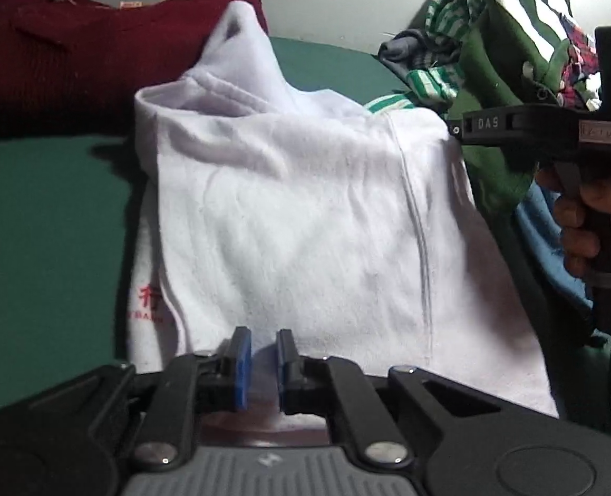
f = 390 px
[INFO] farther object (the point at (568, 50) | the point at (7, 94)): The point at (568, 50)
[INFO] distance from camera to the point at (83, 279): 0.169 metres
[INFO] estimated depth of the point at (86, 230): 0.187 metres
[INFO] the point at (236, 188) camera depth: 0.205 metres
